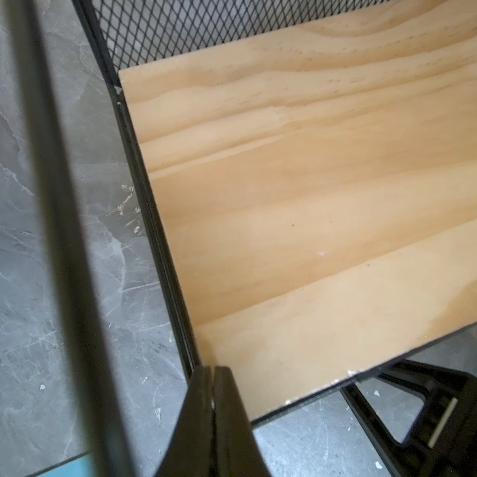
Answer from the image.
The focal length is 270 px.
Input: Say the move that gets the fingers lined up with the bare top board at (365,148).
Output: Slide 8.1 cm to the right and 6.3 cm up.
Input: How far in front of the end effector tip, along its axis, is the bare top board?
Output: 7.6 cm or so.
